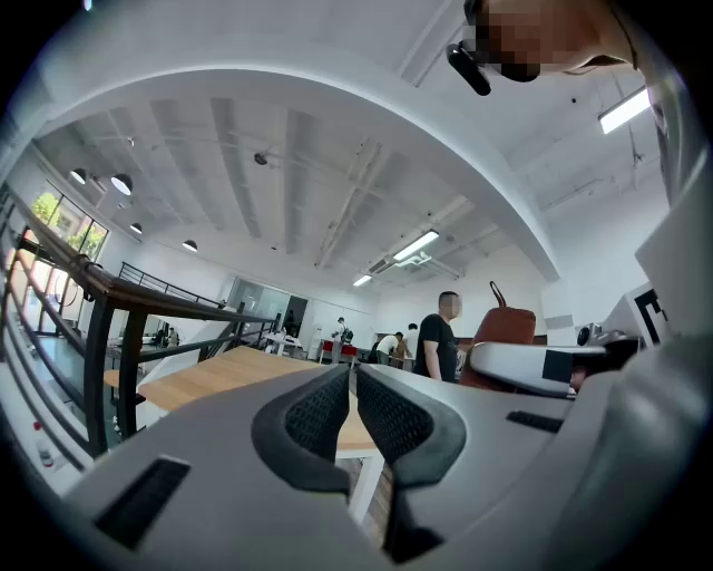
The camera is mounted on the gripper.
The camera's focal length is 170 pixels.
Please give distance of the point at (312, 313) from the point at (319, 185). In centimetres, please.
The distance is about 473.2 centimetres.

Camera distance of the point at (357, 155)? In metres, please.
Maybe 2.196 metres.

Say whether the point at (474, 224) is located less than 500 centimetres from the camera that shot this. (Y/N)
Y

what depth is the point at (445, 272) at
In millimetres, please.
I'd estimate 3870 millimetres.

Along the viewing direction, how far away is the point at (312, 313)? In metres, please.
The depth is 6.483 metres.

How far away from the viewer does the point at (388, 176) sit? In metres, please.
2.565 metres or so.

